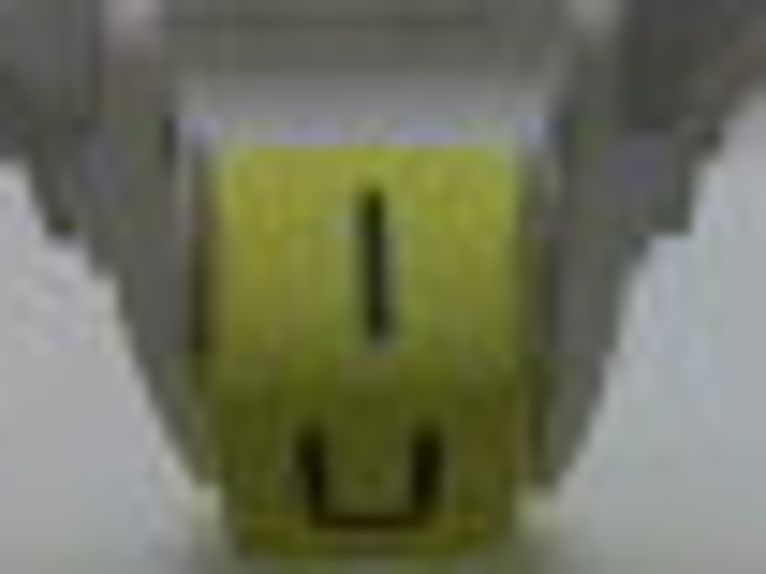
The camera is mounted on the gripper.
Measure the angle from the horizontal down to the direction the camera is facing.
43 degrees
